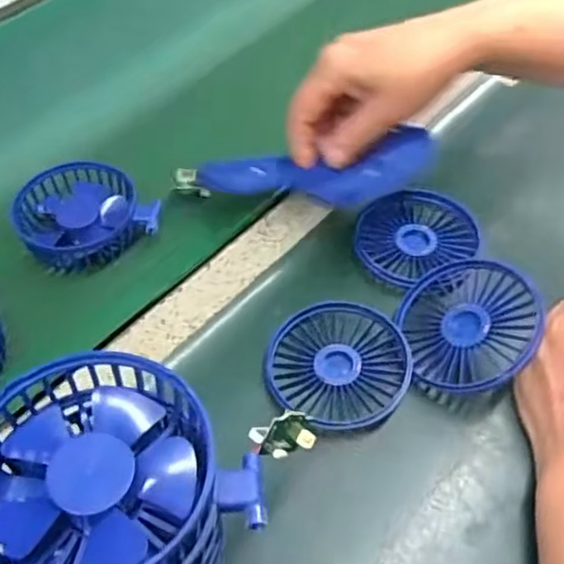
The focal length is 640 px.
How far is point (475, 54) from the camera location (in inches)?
16.11

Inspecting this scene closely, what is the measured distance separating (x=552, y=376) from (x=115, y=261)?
300 millimetres

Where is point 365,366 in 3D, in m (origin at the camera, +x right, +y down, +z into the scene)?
(0.052, 0.053, 0.405)

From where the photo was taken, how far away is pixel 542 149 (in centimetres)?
53.7

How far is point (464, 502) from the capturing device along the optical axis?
14.50 inches

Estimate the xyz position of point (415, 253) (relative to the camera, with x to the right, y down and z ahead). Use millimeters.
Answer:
(94, -19, 465)

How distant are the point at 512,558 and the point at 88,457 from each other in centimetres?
25.1

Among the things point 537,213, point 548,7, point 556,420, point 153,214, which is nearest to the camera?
point 556,420

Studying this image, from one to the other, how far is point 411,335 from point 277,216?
13.8 cm

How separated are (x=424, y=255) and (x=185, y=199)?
0.18 meters

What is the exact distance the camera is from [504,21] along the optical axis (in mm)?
399

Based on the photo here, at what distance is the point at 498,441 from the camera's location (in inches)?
15.35

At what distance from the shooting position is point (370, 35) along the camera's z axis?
0.44m

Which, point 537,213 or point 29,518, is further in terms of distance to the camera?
point 537,213

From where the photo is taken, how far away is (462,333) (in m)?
0.41

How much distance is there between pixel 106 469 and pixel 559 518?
24.2cm

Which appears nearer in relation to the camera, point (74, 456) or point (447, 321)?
point (74, 456)

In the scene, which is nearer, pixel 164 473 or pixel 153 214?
pixel 164 473

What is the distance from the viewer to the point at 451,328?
416 millimetres

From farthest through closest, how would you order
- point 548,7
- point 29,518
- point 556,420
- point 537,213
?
1. point 537,213
2. point 548,7
3. point 556,420
4. point 29,518

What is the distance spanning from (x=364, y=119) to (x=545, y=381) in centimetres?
20.3

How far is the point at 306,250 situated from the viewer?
1.517 feet

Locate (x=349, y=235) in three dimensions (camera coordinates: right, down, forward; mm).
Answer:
(49, -33, 478)
